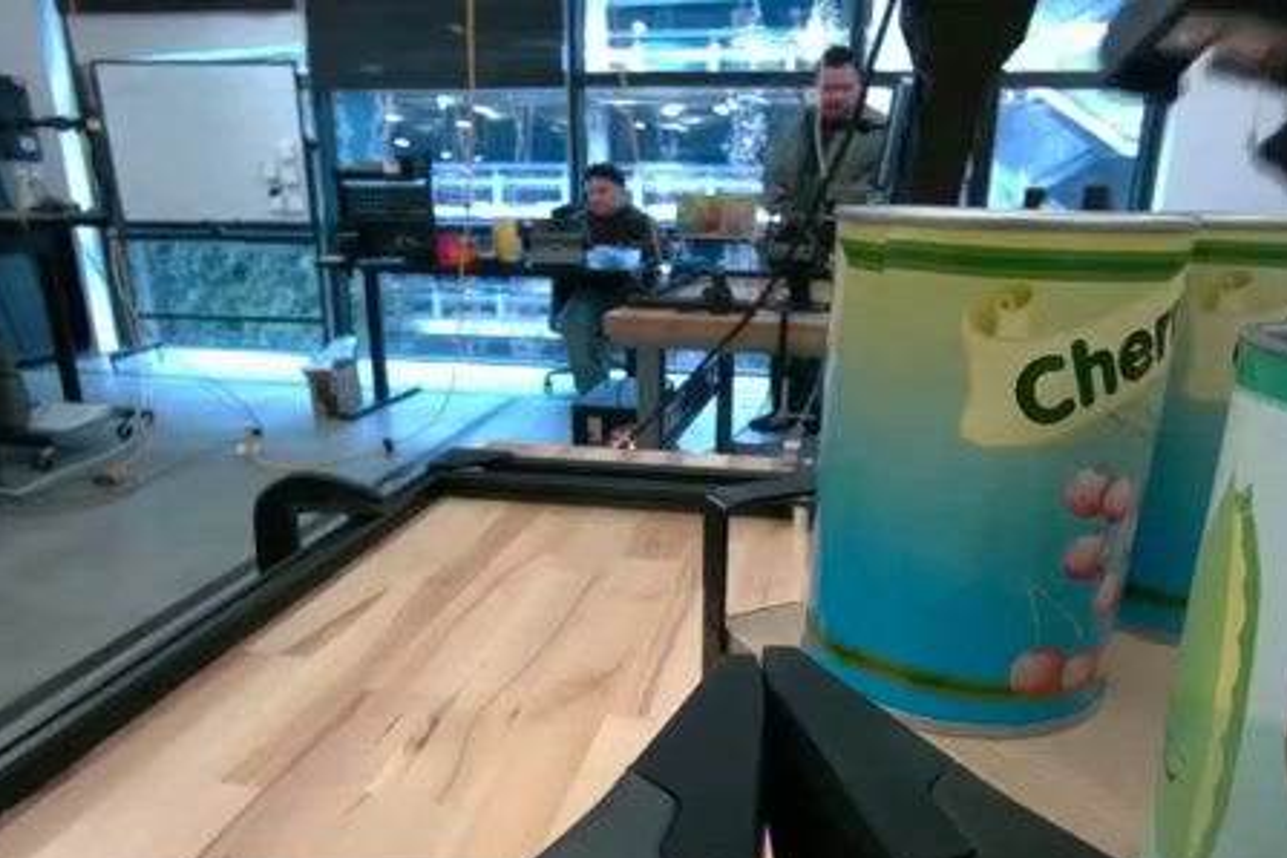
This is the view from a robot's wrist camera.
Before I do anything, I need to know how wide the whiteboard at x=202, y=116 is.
3.5 feet
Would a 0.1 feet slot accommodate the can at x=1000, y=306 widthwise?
No
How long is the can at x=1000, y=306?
0.3 feet
